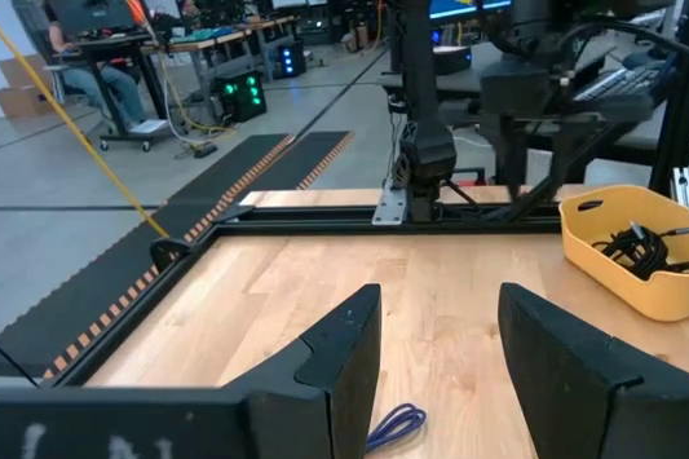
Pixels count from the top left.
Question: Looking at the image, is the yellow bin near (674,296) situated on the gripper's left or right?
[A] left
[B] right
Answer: [B]

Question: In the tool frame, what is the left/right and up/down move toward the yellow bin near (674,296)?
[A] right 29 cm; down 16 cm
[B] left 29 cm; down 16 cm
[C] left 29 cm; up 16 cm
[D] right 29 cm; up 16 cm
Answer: [A]

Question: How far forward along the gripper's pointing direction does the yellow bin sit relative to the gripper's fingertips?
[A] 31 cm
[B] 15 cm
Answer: [A]

